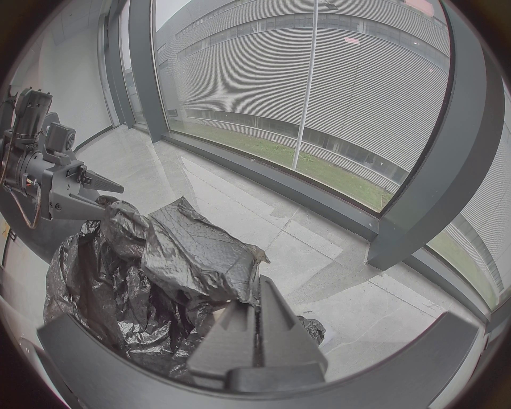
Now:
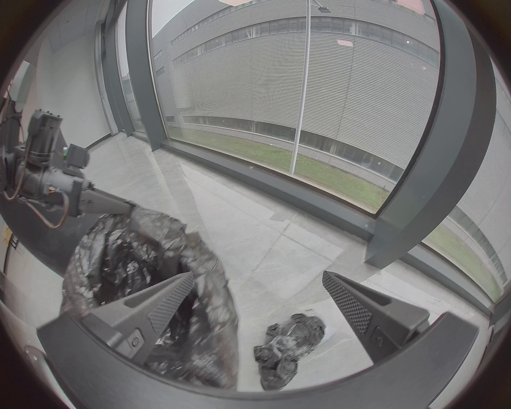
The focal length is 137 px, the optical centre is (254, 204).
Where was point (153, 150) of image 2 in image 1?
[154, 142]
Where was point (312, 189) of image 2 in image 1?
[313, 187]
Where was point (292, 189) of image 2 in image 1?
[293, 185]
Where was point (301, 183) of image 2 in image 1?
[303, 180]
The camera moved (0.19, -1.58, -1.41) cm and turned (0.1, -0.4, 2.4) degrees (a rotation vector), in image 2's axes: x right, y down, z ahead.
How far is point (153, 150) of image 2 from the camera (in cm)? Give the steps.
In image 1: (154, 142)
Lens distortion: too large to triangulate
Depth by eye ≈ 87.8 cm
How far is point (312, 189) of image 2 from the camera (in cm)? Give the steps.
In image 1: (313, 187)
Lens distortion: small
Corrected for the turn = (313, 187) rotated by (-0.1, 0.4, -2.4) degrees = (313, 185)
Disparity in y = 185 − 189 = -4 px, too small to triangulate
Depth by eye ≈ 47.8 cm
